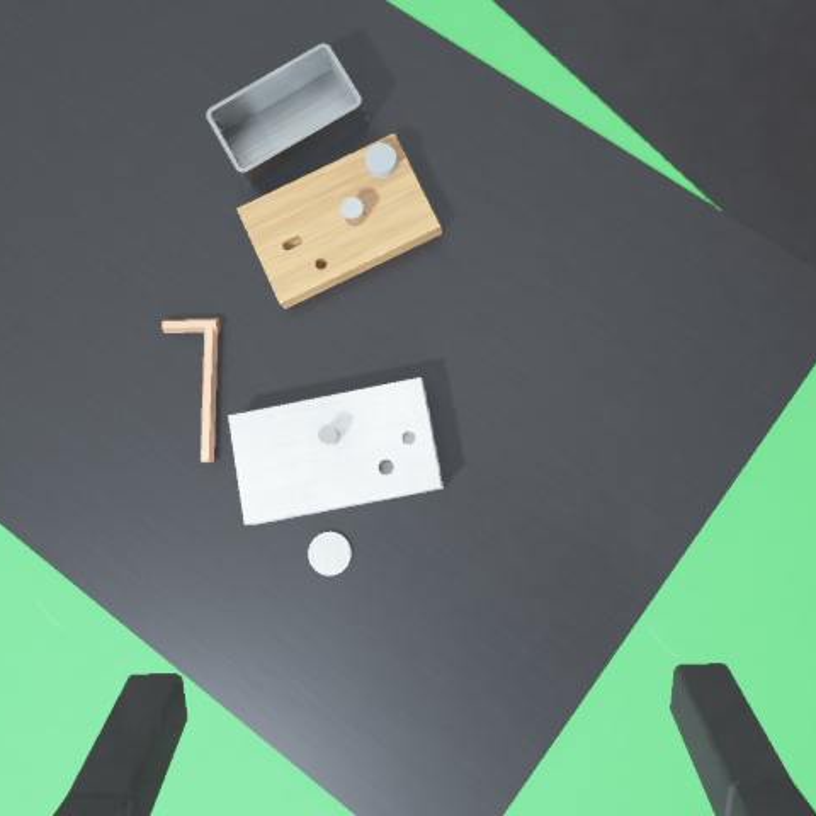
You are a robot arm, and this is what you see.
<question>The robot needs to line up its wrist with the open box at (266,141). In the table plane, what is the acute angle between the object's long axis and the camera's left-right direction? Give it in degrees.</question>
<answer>30</answer>
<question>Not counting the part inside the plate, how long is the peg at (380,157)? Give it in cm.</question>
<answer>0.8</answer>
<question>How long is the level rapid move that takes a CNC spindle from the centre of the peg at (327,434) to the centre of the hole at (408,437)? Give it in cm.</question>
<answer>4.2</answer>
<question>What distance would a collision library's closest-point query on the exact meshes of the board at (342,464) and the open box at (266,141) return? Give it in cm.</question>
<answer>13.3</answer>
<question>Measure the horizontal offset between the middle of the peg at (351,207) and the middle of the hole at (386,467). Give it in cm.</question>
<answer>14.4</answer>
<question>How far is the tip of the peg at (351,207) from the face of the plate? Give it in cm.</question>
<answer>1.2</answer>
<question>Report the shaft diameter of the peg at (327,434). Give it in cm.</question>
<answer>1.0</answer>
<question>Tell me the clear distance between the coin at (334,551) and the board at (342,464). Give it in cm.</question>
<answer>1.1</answer>
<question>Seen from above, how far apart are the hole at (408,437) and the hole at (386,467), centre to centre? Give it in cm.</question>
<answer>2.0</answer>
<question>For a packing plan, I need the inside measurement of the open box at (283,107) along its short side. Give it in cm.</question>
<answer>4.0</answer>
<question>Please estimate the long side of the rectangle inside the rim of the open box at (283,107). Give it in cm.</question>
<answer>7.6</answer>
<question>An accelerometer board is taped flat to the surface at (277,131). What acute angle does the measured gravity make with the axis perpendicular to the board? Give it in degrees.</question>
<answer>0</answer>
